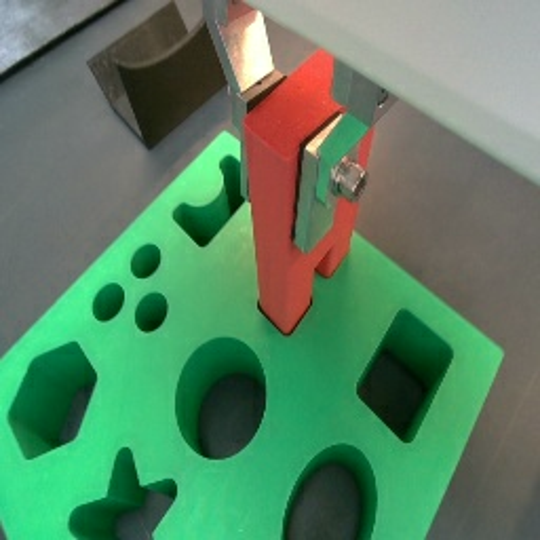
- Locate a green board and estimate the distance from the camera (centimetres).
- column 420, row 475, 15.7 centimeters
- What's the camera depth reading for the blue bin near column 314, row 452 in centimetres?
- I don't see the blue bin anywhere in the frame.
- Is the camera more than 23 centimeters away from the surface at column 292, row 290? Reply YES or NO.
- NO
